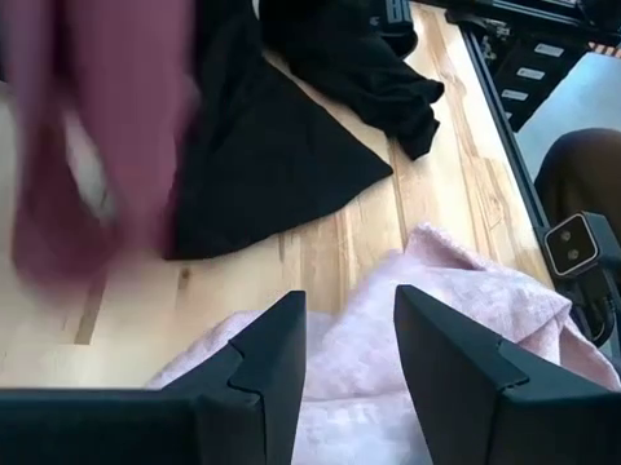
depth of the surface at (198, 282)
Report lengths in centimetres. Return JSON.
Answer: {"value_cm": 30}
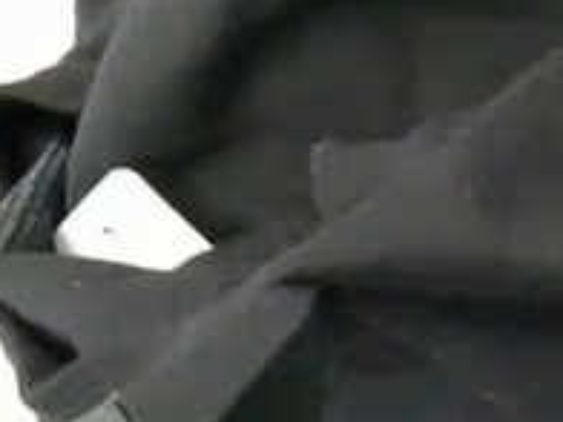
depth of the surface at (254, 228)
Report lengths in centimetres. Return JSON.
Answer: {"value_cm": 17}
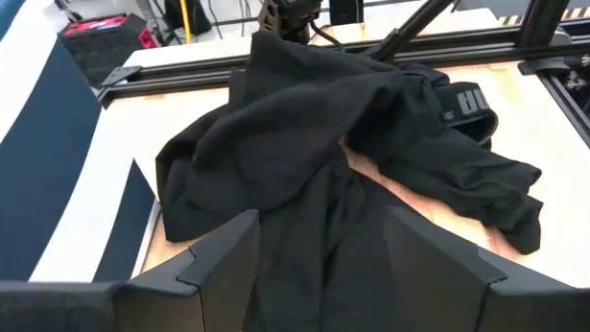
depth of the surface at (454, 271)
Report lengths in centimetres. Return JSON.
Answer: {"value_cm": 7}
